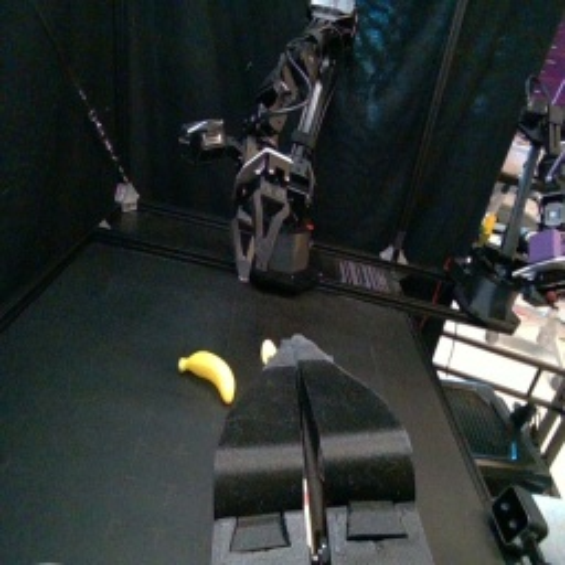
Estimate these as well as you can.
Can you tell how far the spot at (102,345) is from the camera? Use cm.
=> 58.5cm
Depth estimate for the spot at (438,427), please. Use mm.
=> 563mm
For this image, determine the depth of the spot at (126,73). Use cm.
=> 94.0cm
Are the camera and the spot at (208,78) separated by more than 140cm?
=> no
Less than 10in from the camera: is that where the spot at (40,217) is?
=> no
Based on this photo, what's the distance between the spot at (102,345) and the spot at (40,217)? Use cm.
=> 28.1cm
